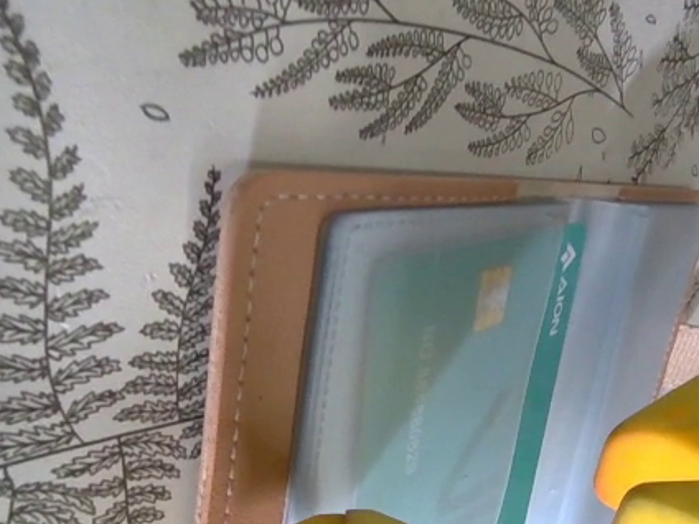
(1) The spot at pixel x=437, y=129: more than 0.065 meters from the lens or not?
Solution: yep
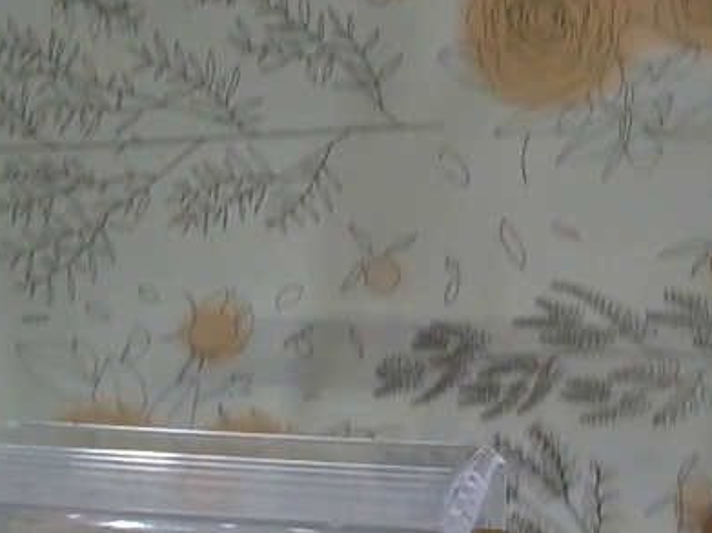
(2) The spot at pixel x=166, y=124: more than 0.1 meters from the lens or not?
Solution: yep
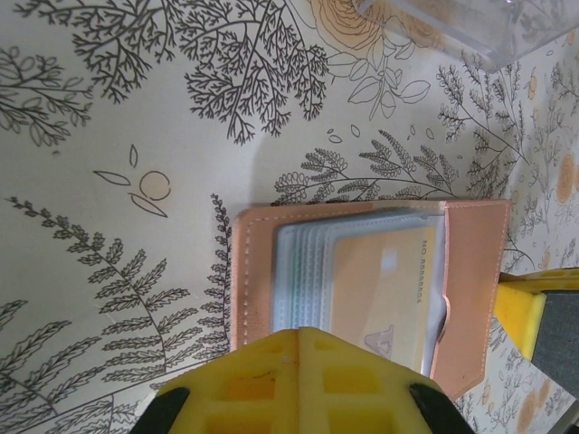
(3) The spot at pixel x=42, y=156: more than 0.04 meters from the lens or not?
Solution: yep
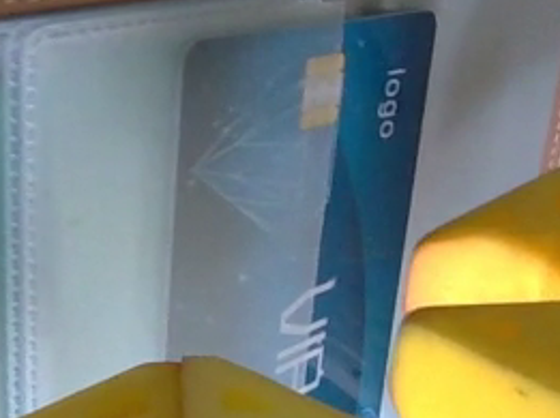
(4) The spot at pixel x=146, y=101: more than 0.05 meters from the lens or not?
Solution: yep
